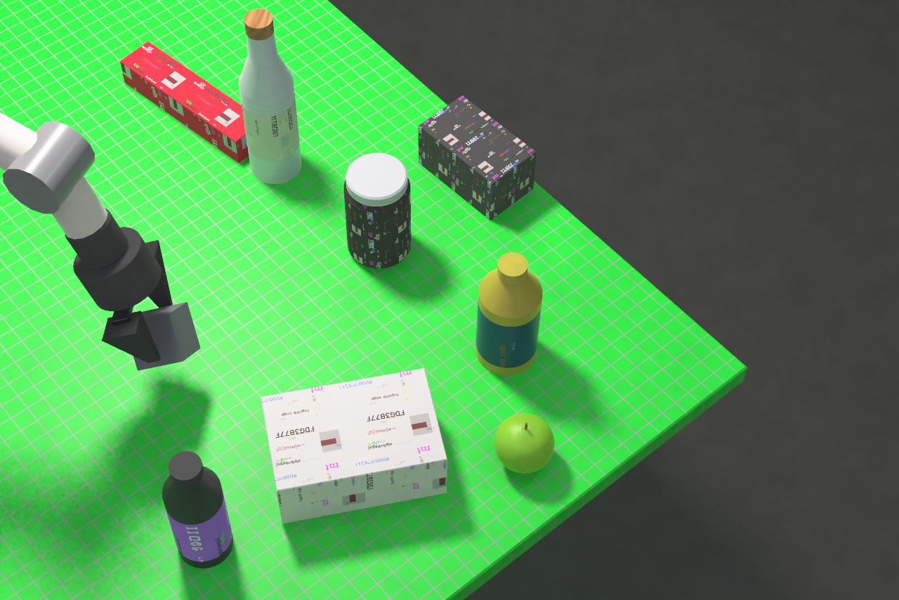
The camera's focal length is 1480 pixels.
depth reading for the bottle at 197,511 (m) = 1.3
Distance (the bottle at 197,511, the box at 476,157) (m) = 0.5
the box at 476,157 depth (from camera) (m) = 1.7
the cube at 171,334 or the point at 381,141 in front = cube at 171,334
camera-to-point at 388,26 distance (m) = 2.8
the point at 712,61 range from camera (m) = 2.7
